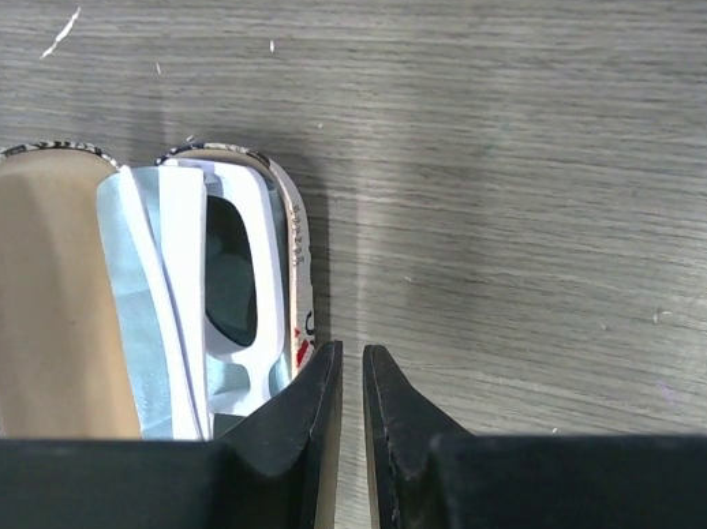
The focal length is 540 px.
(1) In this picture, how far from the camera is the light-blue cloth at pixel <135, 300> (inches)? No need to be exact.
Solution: 6
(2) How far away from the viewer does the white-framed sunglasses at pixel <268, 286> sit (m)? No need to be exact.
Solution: 0.15
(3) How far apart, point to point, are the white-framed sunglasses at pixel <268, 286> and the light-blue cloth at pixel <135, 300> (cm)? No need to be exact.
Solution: 4
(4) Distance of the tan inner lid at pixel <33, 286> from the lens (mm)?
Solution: 144
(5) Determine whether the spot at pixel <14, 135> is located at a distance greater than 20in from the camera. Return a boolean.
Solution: False
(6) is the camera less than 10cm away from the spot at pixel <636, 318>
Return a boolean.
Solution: False
